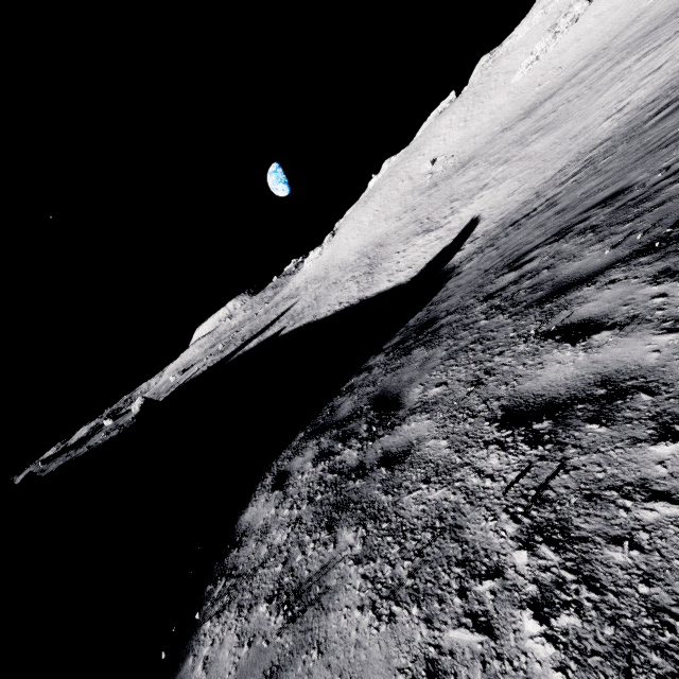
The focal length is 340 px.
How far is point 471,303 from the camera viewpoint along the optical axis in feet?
22.1

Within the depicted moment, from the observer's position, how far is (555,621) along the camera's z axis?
1379mm

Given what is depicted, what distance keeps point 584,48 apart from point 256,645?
225 feet

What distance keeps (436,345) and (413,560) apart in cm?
397

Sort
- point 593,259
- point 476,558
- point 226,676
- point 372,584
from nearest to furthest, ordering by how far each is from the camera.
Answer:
point 476,558 → point 372,584 → point 226,676 → point 593,259

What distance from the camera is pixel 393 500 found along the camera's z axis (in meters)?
2.77

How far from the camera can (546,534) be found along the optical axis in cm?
169

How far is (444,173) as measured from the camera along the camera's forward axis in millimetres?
57156

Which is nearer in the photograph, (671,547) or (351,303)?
(671,547)

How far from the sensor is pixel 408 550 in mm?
2209

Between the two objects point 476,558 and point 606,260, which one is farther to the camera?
point 606,260

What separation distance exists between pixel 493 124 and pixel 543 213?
179 feet

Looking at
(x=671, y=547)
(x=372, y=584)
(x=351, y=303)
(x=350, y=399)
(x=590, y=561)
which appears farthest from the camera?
(x=351, y=303)

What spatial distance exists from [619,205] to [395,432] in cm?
532

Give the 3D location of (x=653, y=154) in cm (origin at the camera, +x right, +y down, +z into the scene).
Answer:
(669, -395, 724)

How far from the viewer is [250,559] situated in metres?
3.50

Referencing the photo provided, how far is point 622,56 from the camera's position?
99.3 ft

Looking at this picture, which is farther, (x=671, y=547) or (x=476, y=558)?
(x=476, y=558)

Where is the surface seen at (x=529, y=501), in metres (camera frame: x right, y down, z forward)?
(1.07, 0.91, 1.91)

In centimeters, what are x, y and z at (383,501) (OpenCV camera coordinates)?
(37, 135, 284)

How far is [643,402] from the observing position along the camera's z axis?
1.93 meters

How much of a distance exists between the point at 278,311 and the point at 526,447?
7760 centimetres

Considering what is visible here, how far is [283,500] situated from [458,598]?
2914mm
